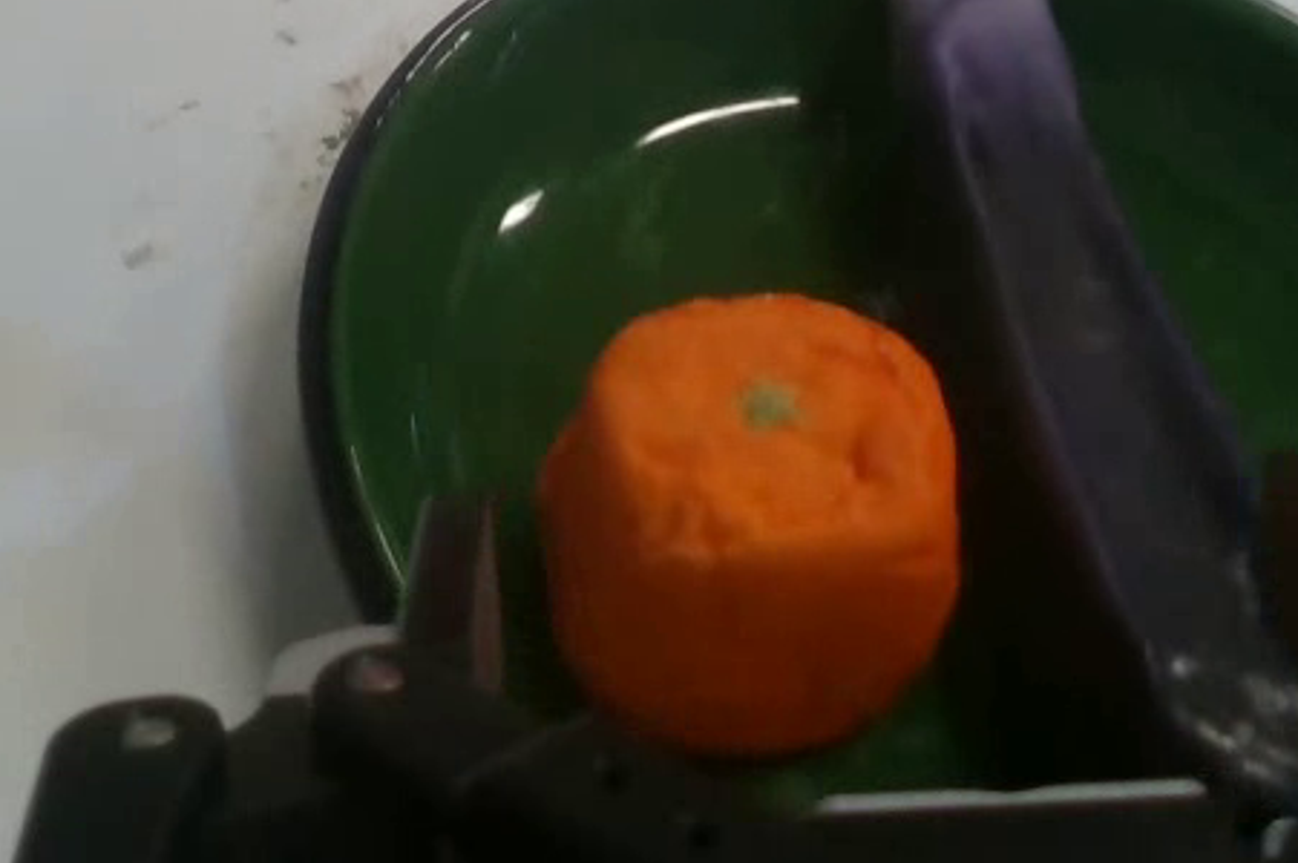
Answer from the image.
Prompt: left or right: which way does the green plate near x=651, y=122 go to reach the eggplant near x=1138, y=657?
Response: right

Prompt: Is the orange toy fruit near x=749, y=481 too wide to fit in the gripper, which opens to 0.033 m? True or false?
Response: true

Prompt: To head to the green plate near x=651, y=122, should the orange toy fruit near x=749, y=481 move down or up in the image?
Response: up

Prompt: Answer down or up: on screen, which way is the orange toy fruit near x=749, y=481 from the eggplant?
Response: up

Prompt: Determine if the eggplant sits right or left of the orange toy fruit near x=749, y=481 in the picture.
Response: right

